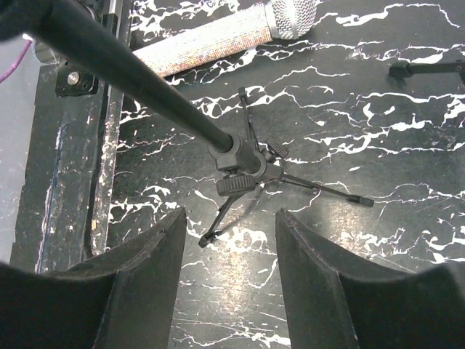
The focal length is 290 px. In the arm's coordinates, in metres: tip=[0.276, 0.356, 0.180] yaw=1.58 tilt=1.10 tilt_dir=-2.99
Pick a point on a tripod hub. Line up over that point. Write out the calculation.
Tripod hub: at (240, 156)
Where the gripper would land: (271, 227)
Error right in the picture: about 0.002 m
Error up in the picture: about 0.035 m
Picture right, in the arm's axes = (cos(yaw), sin(yaw)) = (cos(1.58), sin(1.58)) = (-0.009, 1.000)
Picture up, in the arm's axes = (-sin(yaw), cos(yaw)) = (-1.000, -0.009)
Move = error right * picture right + error up * picture up = 0.002 * (-0.009, 1.000) + 0.035 * (-1.000, -0.009) = (-0.035, 0.002) m
Goal = tip + move = (0.276, 0.356) + (-0.035, 0.002) = (0.241, 0.358) m
Distance to move = sqrt((-0.035)^2 + 0.002^2) = 0.035 m
Lined up before moving (within 0.02 m)? 0.035 >= 0.02, so no
